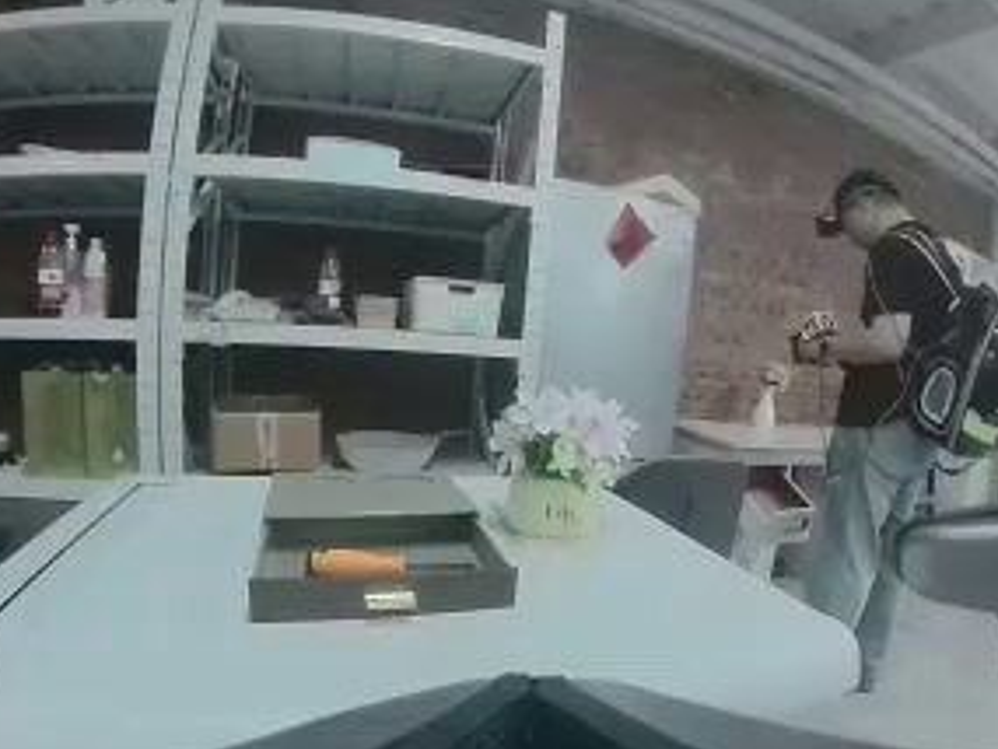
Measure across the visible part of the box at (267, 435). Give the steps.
Physical size ≈ 28.3 cm
Opposite edges: (211, 435), (320, 435)
Size in pixels = 320 - 211 = 109 px
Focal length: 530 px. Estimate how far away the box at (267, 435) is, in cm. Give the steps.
Distance from the camera = focal length × physical size / size in pixels = 530 × 28.3 / 109 = 137.6 cm
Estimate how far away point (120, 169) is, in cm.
106.2
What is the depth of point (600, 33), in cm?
202.2
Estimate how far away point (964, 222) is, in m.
3.004
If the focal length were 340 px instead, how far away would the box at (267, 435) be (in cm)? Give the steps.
Distance from the camera = focal length × physical size / size in pixels = 340 × 28.3 / 109 = 88.3 cm
